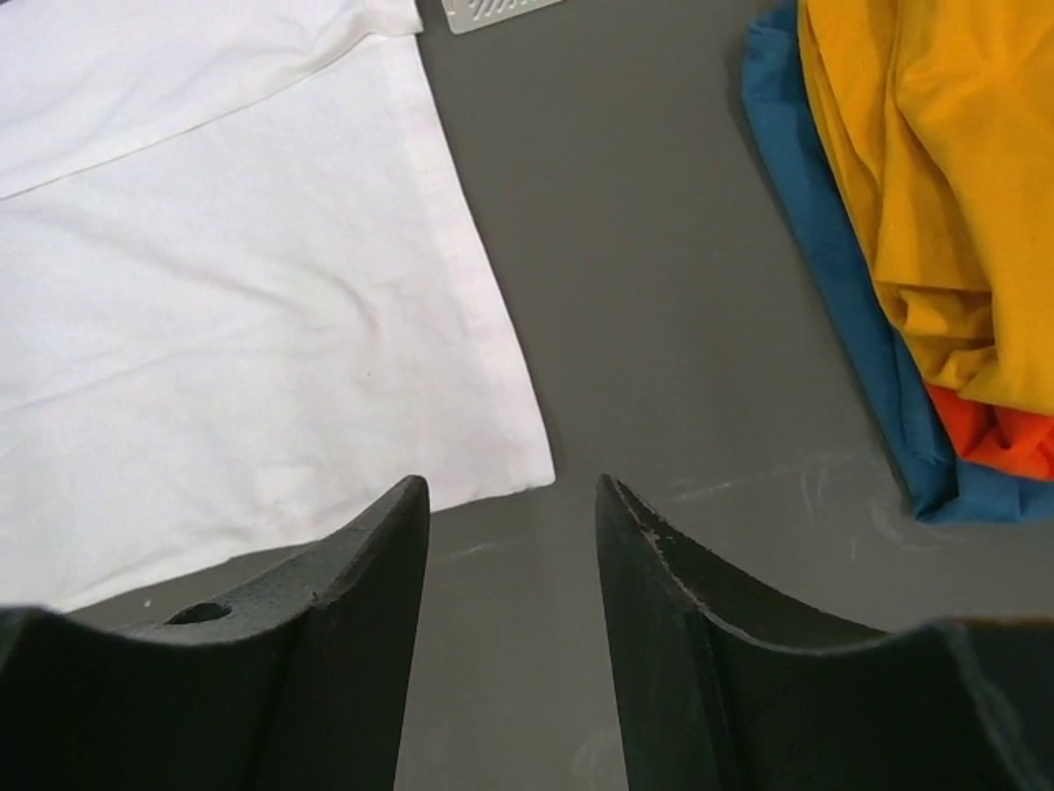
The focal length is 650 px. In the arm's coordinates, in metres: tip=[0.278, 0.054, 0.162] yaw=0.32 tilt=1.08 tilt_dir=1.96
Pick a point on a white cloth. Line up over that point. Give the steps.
White cloth: at (254, 320)
Spot straight below the gripper: (556, 511)
Gap right in the picture ≈ -0.150 m
Gap up in the picture ≈ 0.095 m
Picture right, in the arm's axes = (cos(yaw), sin(yaw)) = (cos(0.32), sin(0.32)) = (0.949, 0.315)
Picture up, in the arm's axes = (-sin(yaw), cos(yaw)) = (-0.315, 0.949)
Move = gap right × picture right + gap up × picture up = -0.150 × (0.949, 0.315) + 0.095 × (-0.315, 0.949) = (-0.172, 0.043) m
New position = tip + move = (0.278, 0.054) + (-0.172, 0.043) = (0.106, 0.097) m
Distance to move = √((-0.172)² + 0.043²) = 0.177 m
Lined up before the move (within 0.02 m)? 0.177 ≥ 0.02, so no
